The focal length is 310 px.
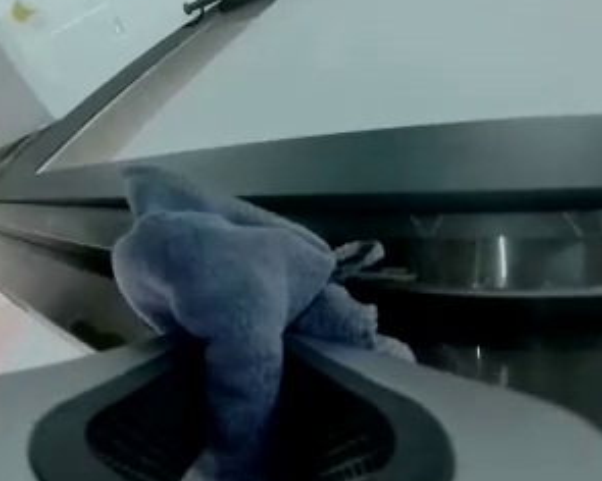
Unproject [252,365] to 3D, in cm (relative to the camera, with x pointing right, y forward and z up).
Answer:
(-1.4, 9.6, -4.0)

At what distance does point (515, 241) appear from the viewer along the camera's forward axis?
0.142m

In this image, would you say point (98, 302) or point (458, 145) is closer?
point (458, 145)

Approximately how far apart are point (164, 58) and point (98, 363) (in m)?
1.343

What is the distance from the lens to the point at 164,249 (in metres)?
0.092

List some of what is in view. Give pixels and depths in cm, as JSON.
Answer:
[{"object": "blue cloth", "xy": [217, 286], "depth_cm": 9.0}]

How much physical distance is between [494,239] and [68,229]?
36.2cm

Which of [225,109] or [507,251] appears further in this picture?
[225,109]

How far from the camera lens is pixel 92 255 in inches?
10.35

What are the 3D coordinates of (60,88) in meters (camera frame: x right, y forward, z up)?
(-0.488, 0.457, 0.299)

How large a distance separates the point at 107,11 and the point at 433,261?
1298mm

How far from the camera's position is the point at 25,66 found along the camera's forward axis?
0.374 metres

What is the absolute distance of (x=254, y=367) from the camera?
9.6cm

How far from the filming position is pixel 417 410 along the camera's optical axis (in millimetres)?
67

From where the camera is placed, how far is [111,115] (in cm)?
74.1

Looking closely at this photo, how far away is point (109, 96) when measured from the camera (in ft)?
2.782

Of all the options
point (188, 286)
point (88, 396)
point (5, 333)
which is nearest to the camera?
point (88, 396)

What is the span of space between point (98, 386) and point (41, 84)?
2.183 ft
